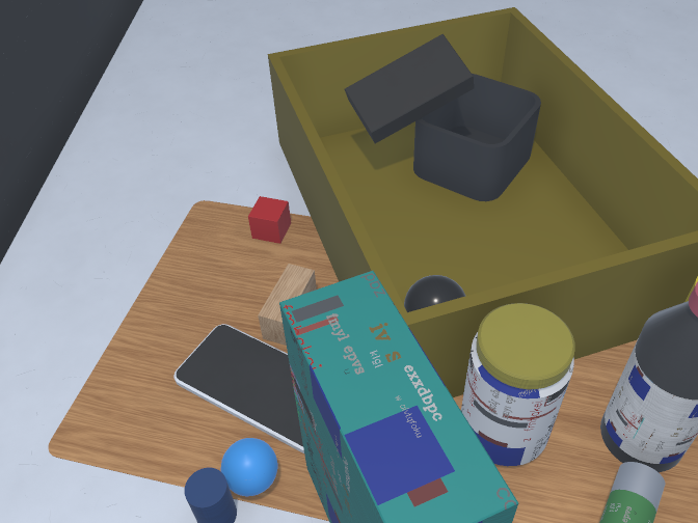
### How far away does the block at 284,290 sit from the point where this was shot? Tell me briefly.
Roughly 62.7cm from the viewpoint.

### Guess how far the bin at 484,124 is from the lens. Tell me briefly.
About 82.0cm.

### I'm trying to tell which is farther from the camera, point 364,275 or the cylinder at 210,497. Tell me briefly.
Looks like the cylinder at 210,497.

